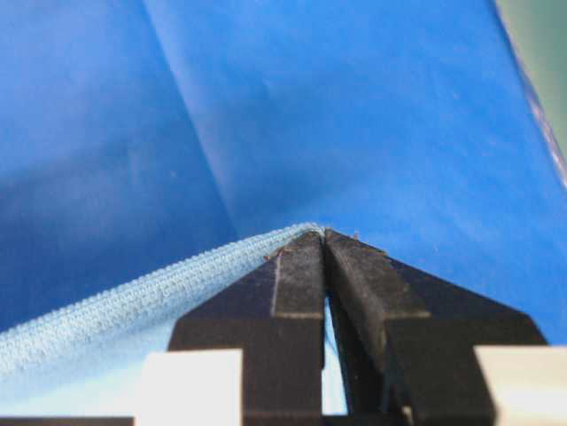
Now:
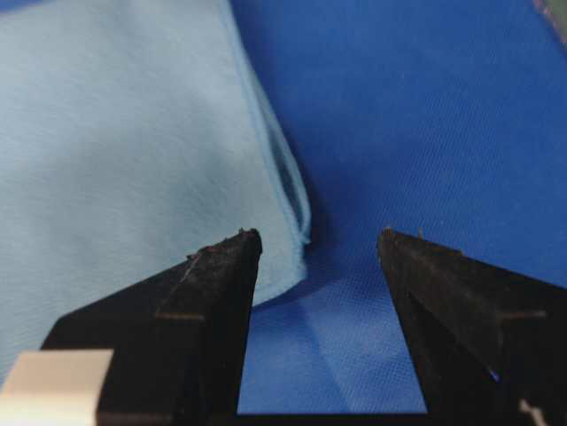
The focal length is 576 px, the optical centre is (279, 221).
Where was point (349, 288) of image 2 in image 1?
out of view
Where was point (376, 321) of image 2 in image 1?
out of view
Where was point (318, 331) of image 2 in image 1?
out of view
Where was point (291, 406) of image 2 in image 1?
out of view
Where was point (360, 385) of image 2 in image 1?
out of view
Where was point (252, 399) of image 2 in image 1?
out of view
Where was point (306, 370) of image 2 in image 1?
out of view
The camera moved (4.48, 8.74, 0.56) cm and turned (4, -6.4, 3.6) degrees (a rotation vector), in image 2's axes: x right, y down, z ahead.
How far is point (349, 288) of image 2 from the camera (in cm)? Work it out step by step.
Same point in image 1: out of view, so can't triangulate
Depth by eye: about 23.8 cm
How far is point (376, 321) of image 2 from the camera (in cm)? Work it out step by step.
Same point in image 1: out of view, so can't triangulate
Depth by eye: about 23.5 cm
